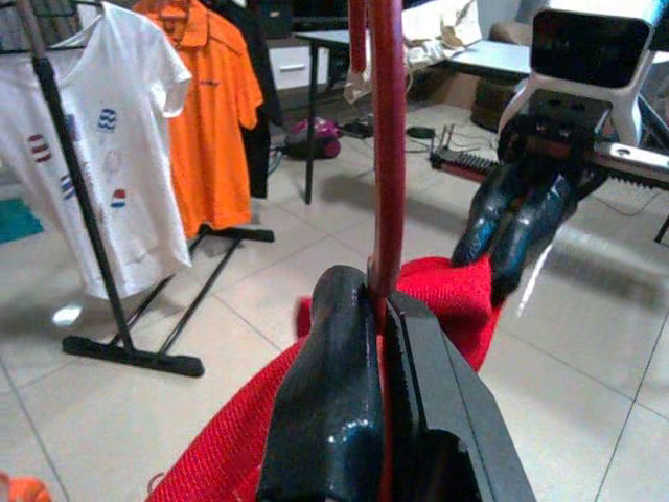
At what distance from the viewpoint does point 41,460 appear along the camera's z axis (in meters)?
0.857

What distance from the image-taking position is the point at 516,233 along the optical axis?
173mm

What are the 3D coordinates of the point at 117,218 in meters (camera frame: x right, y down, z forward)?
(-0.491, -0.074, 0.953)

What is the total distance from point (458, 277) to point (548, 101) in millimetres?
111

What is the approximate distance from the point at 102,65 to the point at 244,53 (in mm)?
441

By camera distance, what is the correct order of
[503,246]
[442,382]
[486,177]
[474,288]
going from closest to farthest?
1. [442,382]
2. [474,288]
3. [503,246]
4. [486,177]

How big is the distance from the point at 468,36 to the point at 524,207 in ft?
4.265

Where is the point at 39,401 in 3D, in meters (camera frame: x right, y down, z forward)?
(-0.670, 0.340, 0.956)

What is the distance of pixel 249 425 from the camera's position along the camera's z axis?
0.325 ft

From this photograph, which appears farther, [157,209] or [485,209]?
[157,209]

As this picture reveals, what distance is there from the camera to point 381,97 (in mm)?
60

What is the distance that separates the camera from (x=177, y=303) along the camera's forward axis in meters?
1.240

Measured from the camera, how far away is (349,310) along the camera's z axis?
3.03 inches

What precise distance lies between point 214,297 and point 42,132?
2.079 ft

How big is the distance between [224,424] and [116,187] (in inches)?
37.88

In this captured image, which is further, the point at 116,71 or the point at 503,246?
the point at 116,71

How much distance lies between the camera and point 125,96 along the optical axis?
862 mm

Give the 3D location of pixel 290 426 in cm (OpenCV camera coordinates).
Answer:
(-0.6, 2.5, 6.0)

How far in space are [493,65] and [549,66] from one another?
43.12 inches

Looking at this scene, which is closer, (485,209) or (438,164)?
(485,209)

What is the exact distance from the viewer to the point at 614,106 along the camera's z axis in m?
0.185

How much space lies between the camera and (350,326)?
0.072 meters

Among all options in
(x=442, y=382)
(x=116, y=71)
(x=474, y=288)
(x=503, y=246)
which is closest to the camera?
(x=442, y=382)
